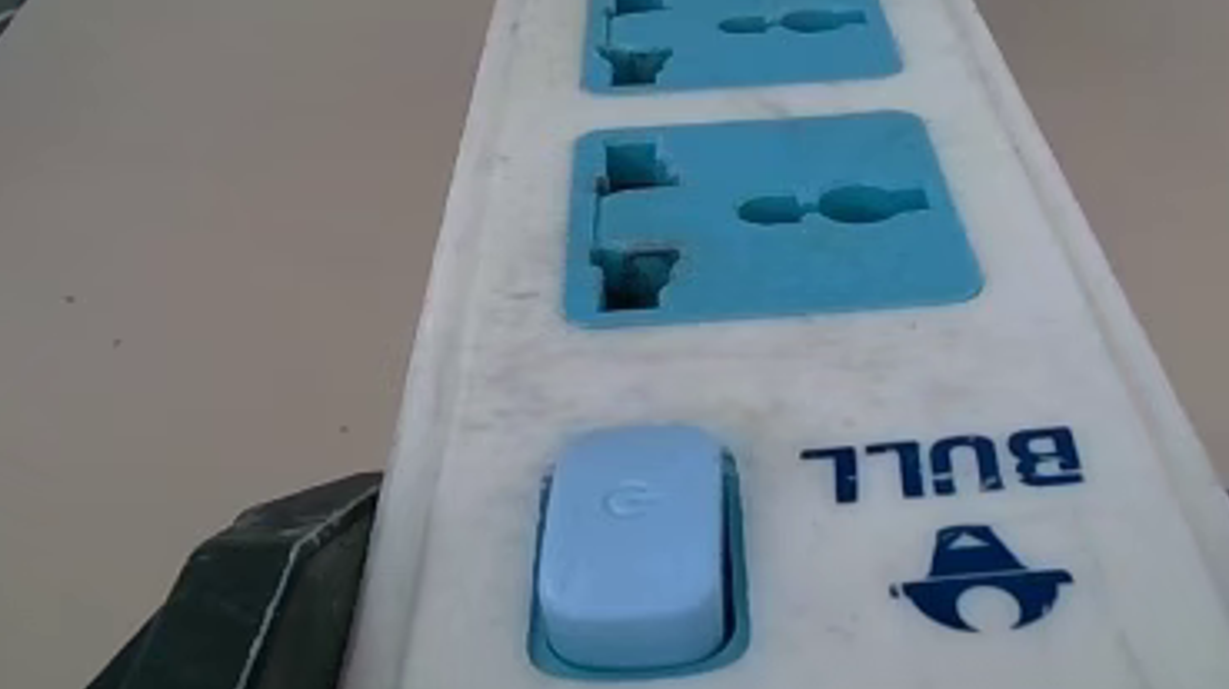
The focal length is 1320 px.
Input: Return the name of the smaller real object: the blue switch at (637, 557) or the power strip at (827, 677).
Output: the blue switch
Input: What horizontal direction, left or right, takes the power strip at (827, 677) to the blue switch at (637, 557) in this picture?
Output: left
